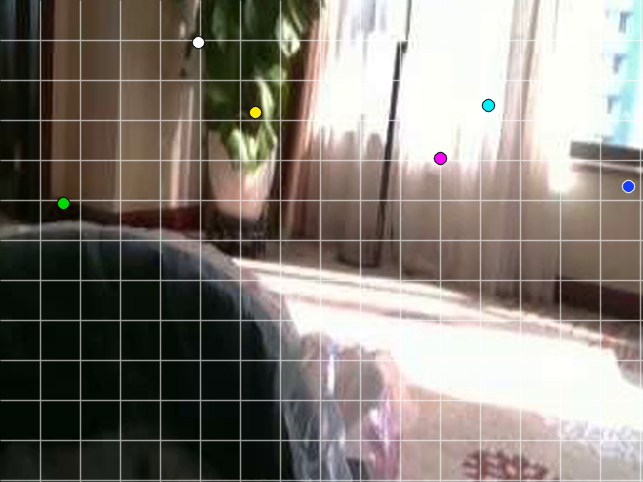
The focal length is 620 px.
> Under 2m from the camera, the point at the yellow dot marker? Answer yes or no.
No
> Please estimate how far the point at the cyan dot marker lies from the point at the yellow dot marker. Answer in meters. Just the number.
1.06
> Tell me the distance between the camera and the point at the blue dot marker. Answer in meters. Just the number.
2.73
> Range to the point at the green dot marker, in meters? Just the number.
3.01
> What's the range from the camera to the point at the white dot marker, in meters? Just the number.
2.99
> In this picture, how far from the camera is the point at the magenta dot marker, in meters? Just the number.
3.04
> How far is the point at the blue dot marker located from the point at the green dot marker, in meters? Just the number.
2.61
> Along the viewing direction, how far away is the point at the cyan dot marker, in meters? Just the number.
2.88
